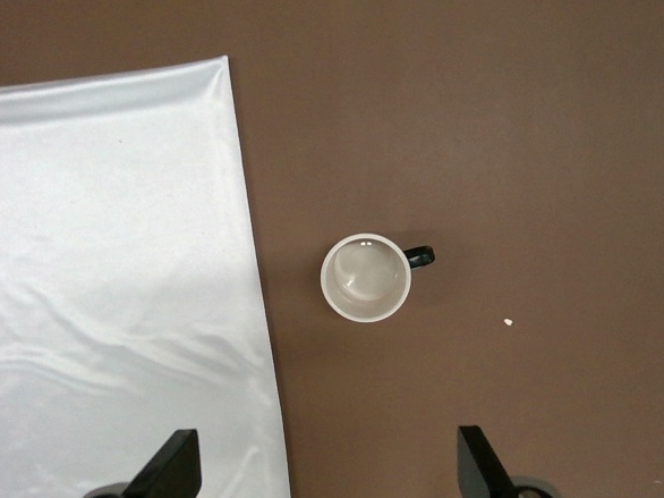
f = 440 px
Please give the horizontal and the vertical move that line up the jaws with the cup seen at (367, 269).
2.6 centimetres to the right and 2.1 centimetres up
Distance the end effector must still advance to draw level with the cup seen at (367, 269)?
38.5 centimetres
